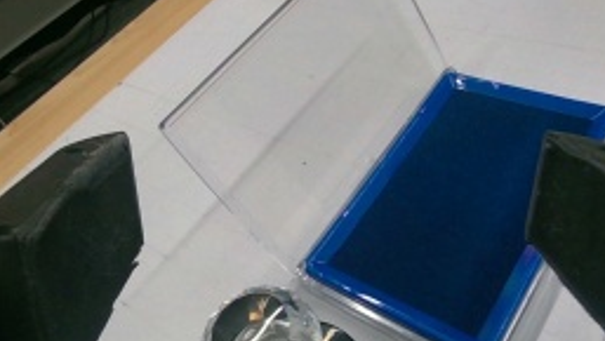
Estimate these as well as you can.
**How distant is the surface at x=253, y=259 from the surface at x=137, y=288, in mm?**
61 millimeters

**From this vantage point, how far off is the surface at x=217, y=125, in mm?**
200 millimeters

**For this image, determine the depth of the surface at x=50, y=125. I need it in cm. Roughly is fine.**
40 centimeters

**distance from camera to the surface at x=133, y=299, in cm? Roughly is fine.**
25 centimeters

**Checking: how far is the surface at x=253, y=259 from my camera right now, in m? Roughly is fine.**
0.25 meters

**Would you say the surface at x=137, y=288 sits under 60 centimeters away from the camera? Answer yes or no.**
yes

